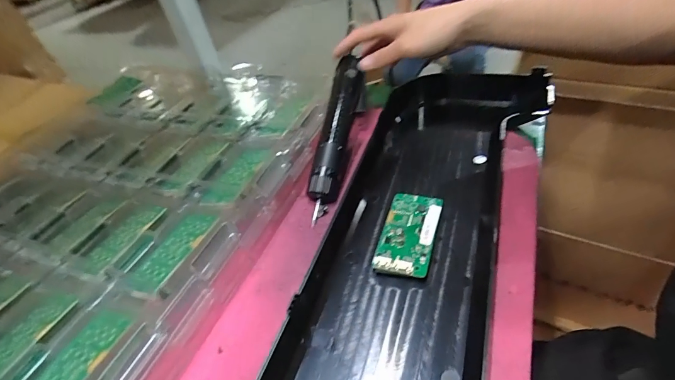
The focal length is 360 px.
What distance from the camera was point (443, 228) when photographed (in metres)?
0.352

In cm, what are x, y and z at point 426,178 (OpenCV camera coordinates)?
(9.9, -1.2, 40.1)

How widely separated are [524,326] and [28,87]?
5.557ft

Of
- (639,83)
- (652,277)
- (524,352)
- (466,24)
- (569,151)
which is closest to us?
(524,352)

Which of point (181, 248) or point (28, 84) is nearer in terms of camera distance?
point (181, 248)

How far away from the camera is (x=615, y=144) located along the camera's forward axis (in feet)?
1.628

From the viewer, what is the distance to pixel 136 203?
0.408 metres

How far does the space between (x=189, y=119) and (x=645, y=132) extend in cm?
60.8

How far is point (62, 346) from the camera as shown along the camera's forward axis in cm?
28.7

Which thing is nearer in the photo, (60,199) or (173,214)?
(173,214)

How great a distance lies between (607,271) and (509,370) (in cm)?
52.7

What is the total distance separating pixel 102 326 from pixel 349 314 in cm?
20.0

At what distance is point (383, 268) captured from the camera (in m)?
0.318

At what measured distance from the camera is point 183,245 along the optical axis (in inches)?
13.61

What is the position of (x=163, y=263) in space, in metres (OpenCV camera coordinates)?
(-0.159, 0.068, 0.332)

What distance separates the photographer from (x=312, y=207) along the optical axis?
397 mm

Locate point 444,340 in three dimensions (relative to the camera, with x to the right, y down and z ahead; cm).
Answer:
(8.2, 11.5, 27.6)

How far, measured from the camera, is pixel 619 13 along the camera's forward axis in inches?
15.27

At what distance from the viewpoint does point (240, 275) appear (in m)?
0.349

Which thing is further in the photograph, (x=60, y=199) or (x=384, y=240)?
(x=60, y=199)

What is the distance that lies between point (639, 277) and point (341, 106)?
23.35 inches

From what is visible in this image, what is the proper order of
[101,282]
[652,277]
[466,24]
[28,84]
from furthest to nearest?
[28,84] > [652,277] > [466,24] > [101,282]

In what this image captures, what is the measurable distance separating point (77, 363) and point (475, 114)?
493 mm
